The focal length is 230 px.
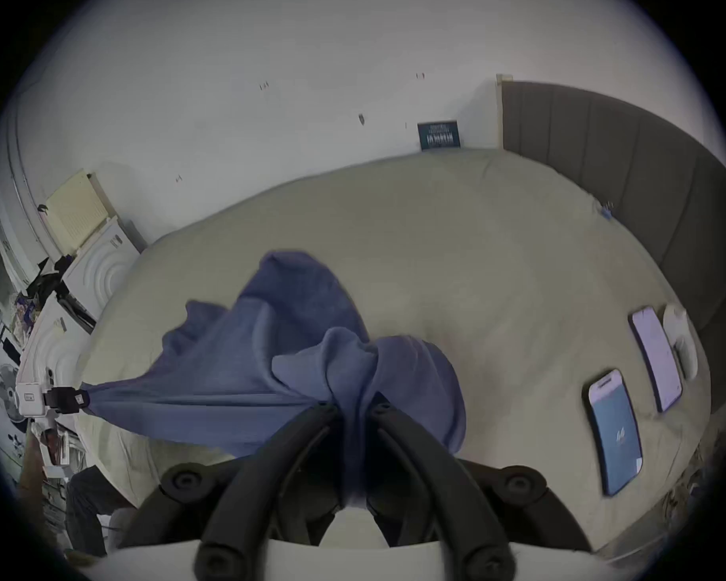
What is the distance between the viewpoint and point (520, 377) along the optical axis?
192mm

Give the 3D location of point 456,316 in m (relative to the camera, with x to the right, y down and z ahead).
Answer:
(0.116, 0.031, 0.262)

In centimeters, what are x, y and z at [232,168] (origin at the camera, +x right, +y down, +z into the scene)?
(-60.6, -57.6, 84.4)

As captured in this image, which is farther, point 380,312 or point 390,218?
point 390,218

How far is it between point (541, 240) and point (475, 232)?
0.122 m

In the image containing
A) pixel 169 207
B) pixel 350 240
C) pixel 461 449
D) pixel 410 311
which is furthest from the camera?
pixel 169 207

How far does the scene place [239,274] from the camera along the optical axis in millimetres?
444

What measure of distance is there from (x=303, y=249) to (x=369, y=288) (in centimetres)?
19.2

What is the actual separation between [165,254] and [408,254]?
1.079m

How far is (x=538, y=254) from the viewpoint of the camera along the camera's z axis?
287 millimetres

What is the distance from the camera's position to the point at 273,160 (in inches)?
33.22

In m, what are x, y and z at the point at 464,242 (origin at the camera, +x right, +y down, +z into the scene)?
(0.169, -0.081, 0.348)

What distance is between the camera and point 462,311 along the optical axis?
265mm

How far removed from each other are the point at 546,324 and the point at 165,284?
931 mm

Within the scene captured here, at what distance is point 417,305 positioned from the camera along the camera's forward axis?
28.8cm

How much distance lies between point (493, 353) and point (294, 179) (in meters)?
1.009

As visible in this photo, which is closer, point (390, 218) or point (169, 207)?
point (390, 218)

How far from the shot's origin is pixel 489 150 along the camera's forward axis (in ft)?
2.224

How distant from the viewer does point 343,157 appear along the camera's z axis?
85.4 cm

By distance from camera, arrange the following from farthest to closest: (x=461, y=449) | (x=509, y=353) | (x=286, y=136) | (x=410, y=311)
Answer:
(x=286, y=136) > (x=410, y=311) > (x=509, y=353) > (x=461, y=449)

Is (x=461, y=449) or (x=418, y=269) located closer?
(x=461, y=449)

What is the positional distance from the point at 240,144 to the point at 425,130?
806 millimetres

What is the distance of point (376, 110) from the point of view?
71.8 cm
